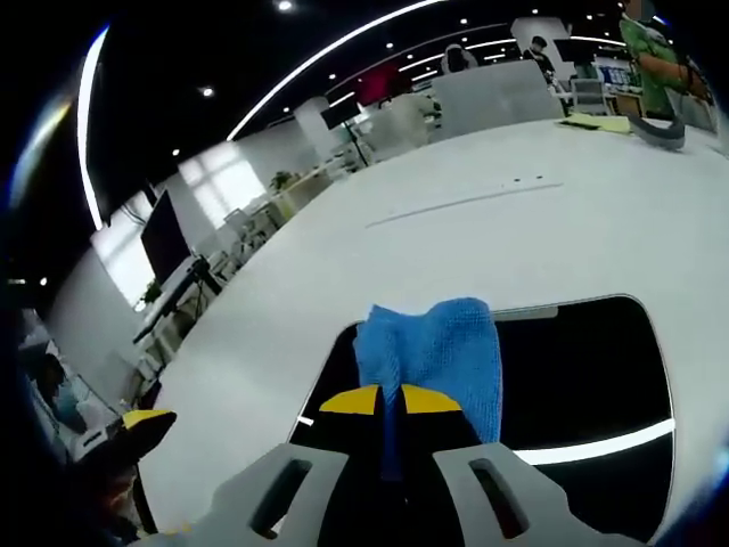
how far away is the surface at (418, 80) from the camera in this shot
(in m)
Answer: 3.935 m.
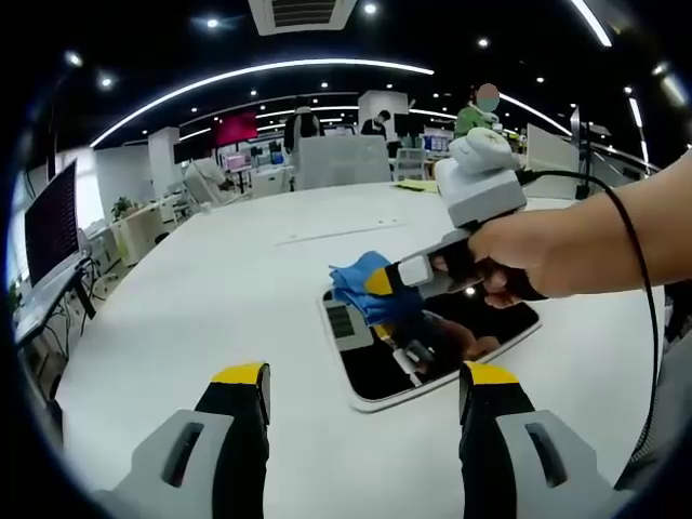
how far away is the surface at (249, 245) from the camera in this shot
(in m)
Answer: 0.446 m.
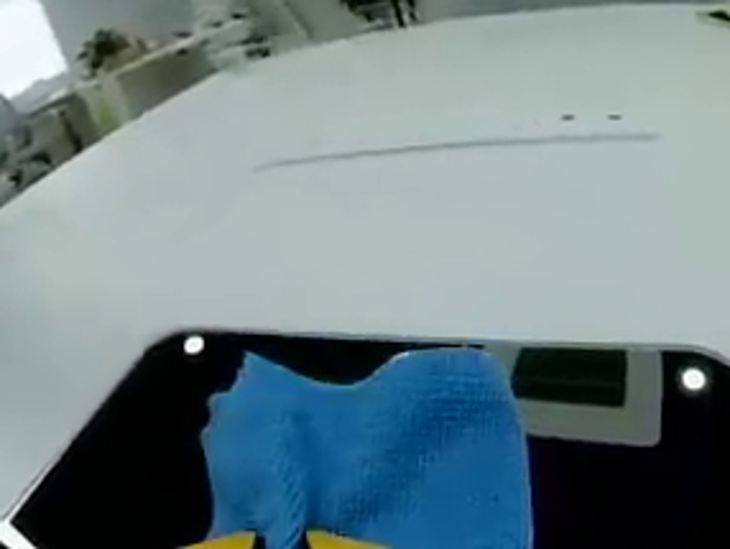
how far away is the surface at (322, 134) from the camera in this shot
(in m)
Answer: 0.441 m.
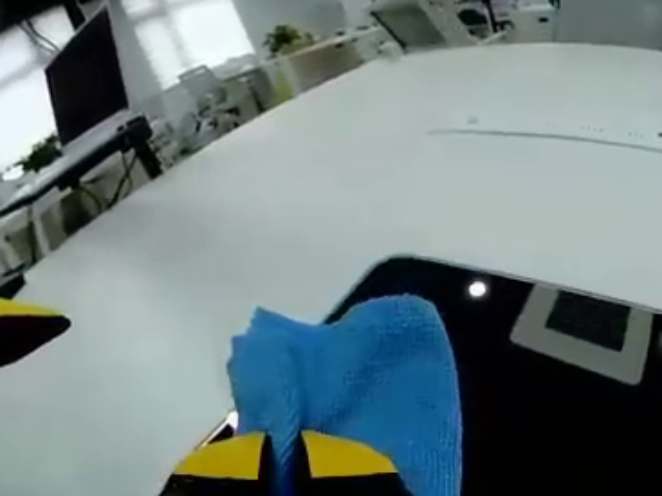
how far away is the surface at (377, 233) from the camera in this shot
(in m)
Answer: 0.242 m.
